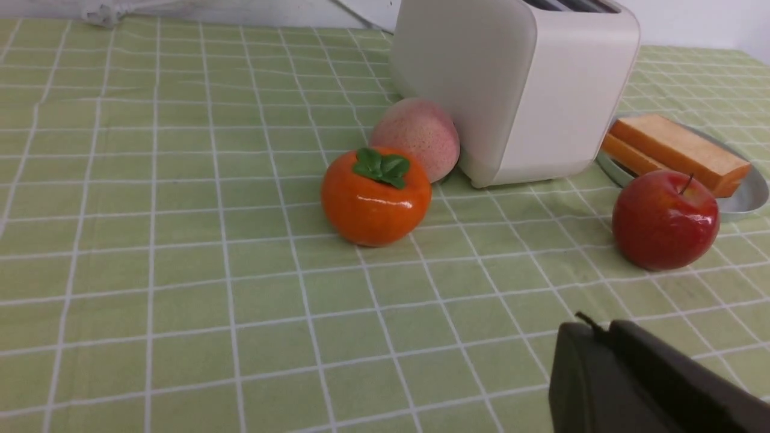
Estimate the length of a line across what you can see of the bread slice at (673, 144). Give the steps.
Physical span: about 12.1 cm
Opposite edges: (627, 117), (739, 183)
Apparent span = sqrt((739 - 627)^2 + (183 - 117)^2) = 130 px
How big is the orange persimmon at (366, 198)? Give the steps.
Physical span: about 7.8 cm
Opposite edges: (327, 218), (424, 170)
Apparent span = sqrt((424 - 327)^2 + (218 - 170)^2) = 108 px
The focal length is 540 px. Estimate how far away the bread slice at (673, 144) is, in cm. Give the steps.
Depth = focal length * physical span / apparent span = 540 * 12.1 / 130 = 50.3 cm
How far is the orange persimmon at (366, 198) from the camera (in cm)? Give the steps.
Depth = focal length * physical span / apparent span = 540 * 7.8 / 108 = 39.0 cm
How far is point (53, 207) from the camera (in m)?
0.379
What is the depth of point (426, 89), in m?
0.515
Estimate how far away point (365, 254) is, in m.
0.390
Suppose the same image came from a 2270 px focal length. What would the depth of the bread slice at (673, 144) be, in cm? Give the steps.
Depth = focal length * physical span / apparent span = 2270 * 12.1 / 130 = 211.3 cm
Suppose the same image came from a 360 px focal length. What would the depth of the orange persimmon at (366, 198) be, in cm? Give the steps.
Depth = focal length * physical span / apparent span = 360 * 7.8 / 108 = 26.0 cm
